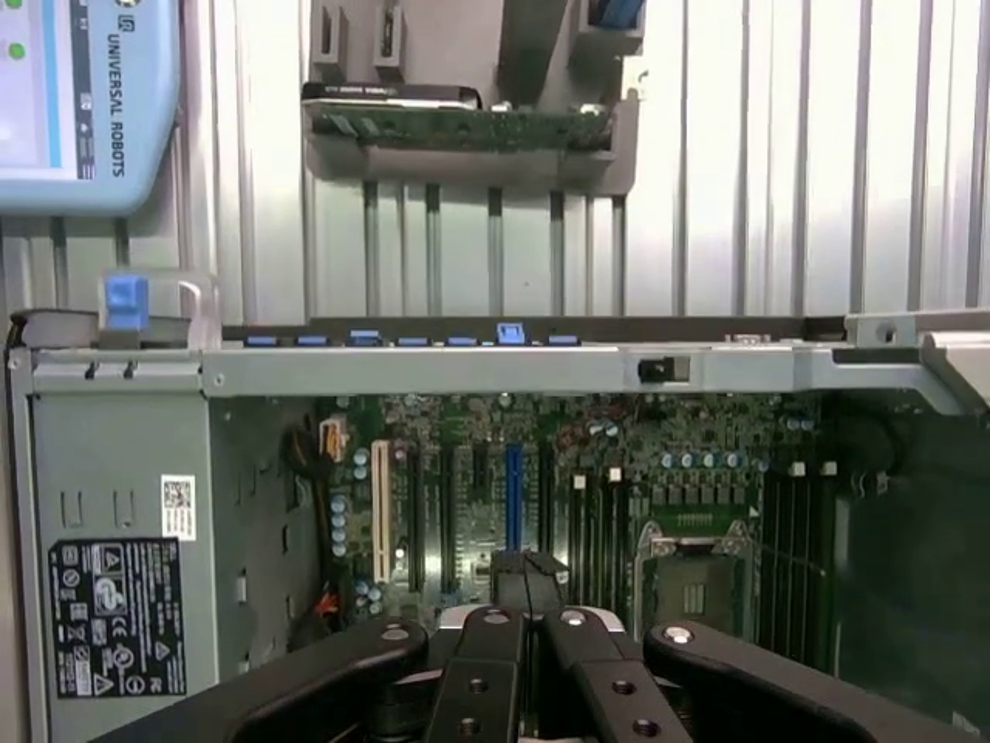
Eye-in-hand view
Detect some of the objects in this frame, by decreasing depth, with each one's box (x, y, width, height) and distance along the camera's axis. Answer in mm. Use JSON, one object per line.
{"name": "open metal computer case", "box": [8, 313, 982, 425], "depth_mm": 388}
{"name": "green computer motherboard", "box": [319, 395, 515, 249], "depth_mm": 387}
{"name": "light blue tablet", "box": [0, 0, 181, 215], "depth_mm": 350}
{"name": "gray plastic holder", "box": [306, 0, 338, 197], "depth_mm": 336}

